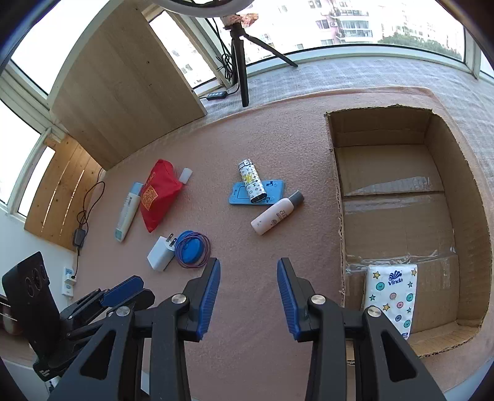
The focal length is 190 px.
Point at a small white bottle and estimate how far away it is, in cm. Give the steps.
Position in the image: (270, 217)
Endpoints: (254, 229), (302, 194)
Size in the image = √((302 - 254)² + (229 - 194)²) = 59 px
Physical size ≈ 7.2 cm
Distance from the camera = focal length · physical size / size in the image = 190 · 7.2 / 59 = 23.2 cm
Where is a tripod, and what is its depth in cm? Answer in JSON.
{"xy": [237, 55], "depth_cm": 29.3}
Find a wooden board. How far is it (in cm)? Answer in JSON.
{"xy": [122, 93], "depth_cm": 35.6}
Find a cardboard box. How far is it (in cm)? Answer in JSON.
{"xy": [410, 202], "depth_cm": 16.6}
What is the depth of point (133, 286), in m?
0.179
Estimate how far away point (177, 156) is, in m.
0.396
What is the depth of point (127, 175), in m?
0.498
